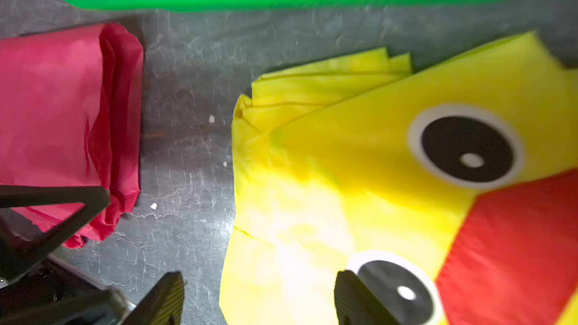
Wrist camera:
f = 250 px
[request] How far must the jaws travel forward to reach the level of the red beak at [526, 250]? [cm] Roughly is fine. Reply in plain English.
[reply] Along the gripper's pointing direction, the red beak at [526, 250] lies ahead of the fingertips by 4 centimeters.
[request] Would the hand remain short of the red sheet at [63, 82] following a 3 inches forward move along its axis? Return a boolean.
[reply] true
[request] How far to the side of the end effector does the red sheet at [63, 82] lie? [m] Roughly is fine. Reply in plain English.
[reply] The left-right offset of the red sheet at [63, 82] with respect to the end effector is 0.21 meters left.
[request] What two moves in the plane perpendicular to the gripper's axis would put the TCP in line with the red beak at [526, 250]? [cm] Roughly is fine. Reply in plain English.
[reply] To center the red beak at [526, 250] on the tool axis, the gripper moves 16 centimeters right and 3 centimeters down.
